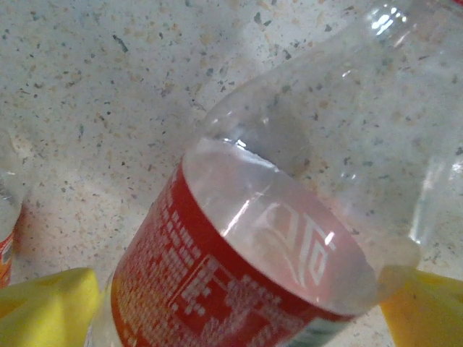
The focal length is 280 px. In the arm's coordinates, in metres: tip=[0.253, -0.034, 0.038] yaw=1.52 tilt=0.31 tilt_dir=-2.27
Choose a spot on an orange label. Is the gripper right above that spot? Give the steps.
Orange label: at (185, 290)
Spot straight below the gripper: (253, 240)
Gap right in the picture ≈ -0.004 m
Gap up in the picture ≈ 0.018 m (as if seen from straight overhead; perspective puts the point's pixel below the landing spot)
Picture right, in the arm's axes = (cos(yaw), sin(yaw)) = (cos(1.52), sin(1.52)) = (0.051, 0.999)
Picture up, in the arm's axes = (-sin(yaw), cos(yaw)) = (-0.999, 0.051)
Move = gap right · picture right + gap up · picture up = -0.004 · (0.051, 0.999) + 0.018 · (-0.999, 0.051) = (-0.018, -0.003) m
Target = tip + move = (0.253, -0.034) + (-0.018, -0.003) = (0.235, -0.037) m
Length of the move = √((-0.018)² + (-0.003)²) = 0.018 m
Lined up (within 0.02 m)? 0.018 < 0.02, so yes
